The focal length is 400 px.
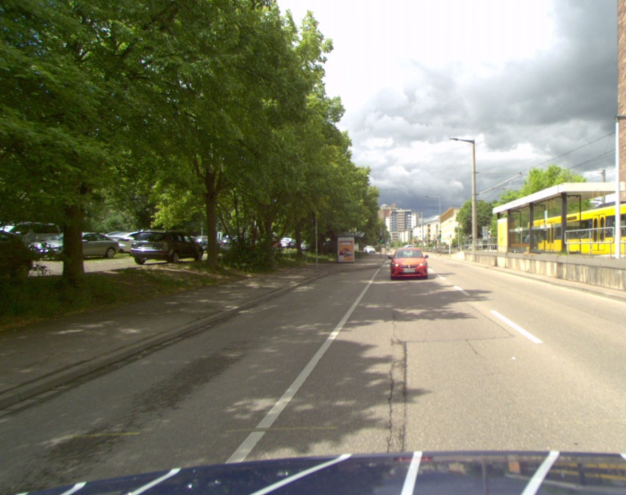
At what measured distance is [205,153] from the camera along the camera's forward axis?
14.9 metres

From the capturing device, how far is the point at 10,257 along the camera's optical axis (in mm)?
10940

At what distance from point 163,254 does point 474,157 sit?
21784mm

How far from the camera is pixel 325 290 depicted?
53.6ft

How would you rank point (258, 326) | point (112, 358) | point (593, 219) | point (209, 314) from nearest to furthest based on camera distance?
point (112, 358) < point (258, 326) < point (209, 314) < point (593, 219)

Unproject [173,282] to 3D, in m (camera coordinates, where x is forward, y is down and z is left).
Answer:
(16.99, 1.32, 4.83)

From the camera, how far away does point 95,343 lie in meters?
8.17

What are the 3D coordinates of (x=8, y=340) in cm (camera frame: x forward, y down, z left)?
(858, 160, 496)

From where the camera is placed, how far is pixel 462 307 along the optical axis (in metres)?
9.83

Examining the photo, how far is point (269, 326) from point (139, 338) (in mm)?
2385

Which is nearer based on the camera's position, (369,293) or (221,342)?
(221,342)

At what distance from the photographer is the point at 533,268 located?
15.9m

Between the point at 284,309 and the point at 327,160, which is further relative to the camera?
the point at 327,160

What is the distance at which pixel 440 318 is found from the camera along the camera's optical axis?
873cm

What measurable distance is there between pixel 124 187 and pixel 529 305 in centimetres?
944

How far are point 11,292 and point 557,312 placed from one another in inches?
511

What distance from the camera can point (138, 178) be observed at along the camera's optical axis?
922 cm

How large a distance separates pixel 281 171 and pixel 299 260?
22.9m

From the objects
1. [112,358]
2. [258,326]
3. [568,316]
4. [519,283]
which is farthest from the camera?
[519,283]

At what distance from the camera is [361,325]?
342 inches

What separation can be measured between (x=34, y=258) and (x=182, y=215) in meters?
14.2

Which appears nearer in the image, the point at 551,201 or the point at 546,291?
the point at 546,291

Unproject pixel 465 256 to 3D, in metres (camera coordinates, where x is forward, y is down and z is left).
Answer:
(33.52, 0.83, -13.55)
